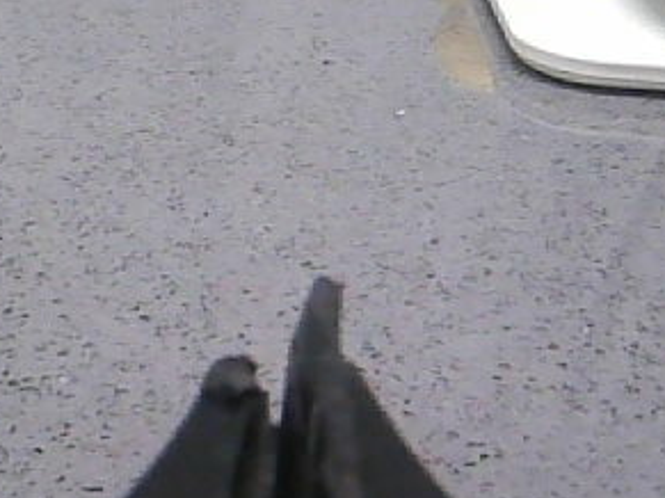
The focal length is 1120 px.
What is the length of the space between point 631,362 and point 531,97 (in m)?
0.177

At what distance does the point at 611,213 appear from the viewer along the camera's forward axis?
1.142 feet

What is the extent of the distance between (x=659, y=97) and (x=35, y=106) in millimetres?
240

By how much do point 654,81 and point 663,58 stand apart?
51 millimetres

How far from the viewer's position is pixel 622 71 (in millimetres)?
438

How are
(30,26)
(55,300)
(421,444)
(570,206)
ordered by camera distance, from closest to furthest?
(421,444) < (55,300) < (570,206) < (30,26)

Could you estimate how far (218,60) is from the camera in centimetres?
43.6

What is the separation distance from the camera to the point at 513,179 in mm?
363

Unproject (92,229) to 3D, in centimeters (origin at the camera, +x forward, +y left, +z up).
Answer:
(30.9, 6.7, 0.5)

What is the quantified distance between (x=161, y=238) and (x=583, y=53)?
0.802 feet

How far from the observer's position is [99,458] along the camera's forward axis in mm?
228

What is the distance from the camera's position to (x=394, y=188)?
0.350m

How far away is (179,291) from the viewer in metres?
0.285

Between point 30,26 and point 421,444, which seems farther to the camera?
point 30,26

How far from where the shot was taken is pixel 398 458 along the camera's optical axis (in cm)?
9.4

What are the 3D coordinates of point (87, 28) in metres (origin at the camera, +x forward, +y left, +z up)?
(0.458, 0.101, 0.091)

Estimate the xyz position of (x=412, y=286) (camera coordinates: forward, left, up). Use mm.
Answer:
(298, -21, -10)

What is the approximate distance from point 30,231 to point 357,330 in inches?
3.79

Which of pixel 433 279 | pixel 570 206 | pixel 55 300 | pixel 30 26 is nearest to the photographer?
pixel 55 300

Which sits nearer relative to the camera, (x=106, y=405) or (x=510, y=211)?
(x=106, y=405)

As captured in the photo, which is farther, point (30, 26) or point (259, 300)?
point (30, 26)

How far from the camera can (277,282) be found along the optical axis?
295 millimetres

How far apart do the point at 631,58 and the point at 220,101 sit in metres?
0.187
